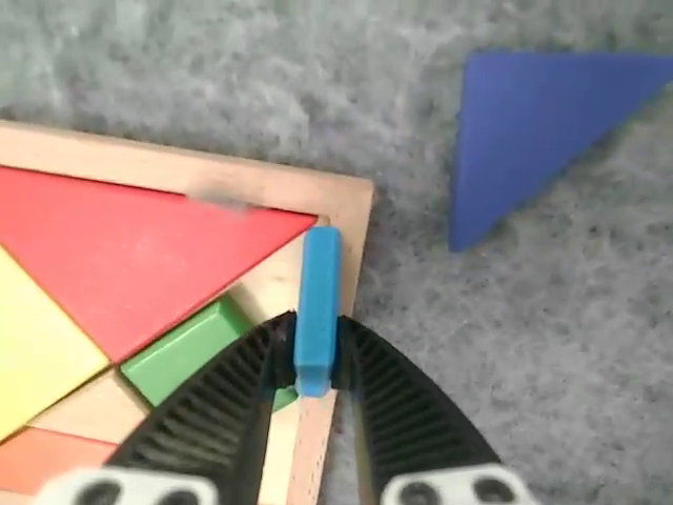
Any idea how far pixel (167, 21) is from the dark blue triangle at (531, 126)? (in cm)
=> Approximately 9.2cm.
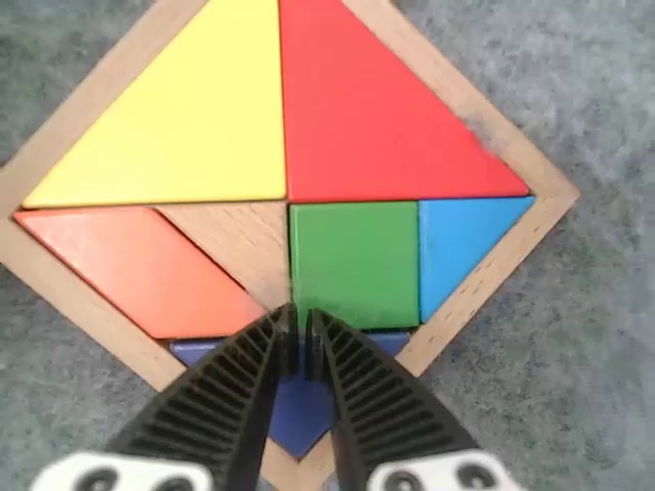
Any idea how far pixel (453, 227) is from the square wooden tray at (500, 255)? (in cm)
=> Approximately 1.7cm.
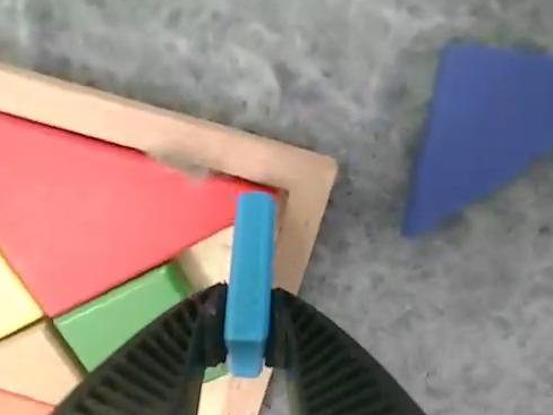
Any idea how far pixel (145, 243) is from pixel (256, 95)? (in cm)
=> Approximately 4.8cm.
